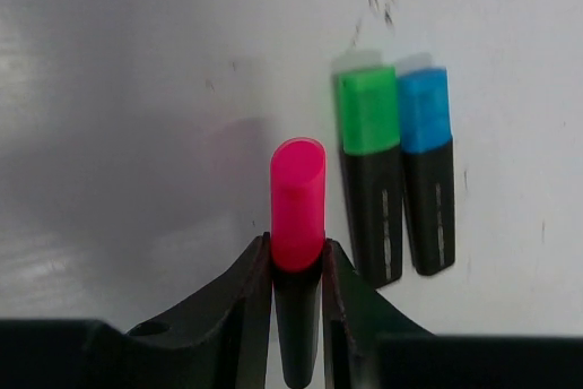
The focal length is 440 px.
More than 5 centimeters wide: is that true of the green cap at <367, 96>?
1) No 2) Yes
1
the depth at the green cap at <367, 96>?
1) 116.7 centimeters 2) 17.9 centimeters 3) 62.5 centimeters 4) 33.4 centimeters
2
